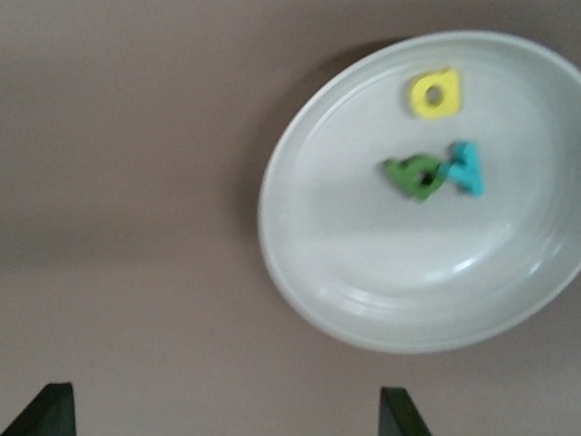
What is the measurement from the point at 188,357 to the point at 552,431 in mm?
295

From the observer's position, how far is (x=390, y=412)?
0.134 m

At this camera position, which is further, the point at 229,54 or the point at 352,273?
the point at 352,273

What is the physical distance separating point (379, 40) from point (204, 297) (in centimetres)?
19.6

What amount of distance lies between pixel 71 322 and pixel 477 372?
29.6cm

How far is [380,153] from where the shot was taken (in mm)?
298

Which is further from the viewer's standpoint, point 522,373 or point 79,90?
point 522,373

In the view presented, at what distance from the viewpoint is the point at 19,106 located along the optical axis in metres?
0.282

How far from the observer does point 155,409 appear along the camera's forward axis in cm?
39.9

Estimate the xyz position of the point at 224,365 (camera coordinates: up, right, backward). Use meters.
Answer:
(-0.108, -0.049, -0.379)

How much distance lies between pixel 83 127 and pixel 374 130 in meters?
0.165

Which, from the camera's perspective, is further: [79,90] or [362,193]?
[362,193]

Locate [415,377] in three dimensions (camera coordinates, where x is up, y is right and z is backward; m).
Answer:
(-0.119, 0.093, -0.390)

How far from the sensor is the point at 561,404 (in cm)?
40.8

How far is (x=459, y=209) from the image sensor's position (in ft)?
1.043

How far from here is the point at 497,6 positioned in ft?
0.880

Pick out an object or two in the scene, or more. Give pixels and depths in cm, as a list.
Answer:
- beige plate (530, 274): 33.3 cm

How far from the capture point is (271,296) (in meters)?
0.350
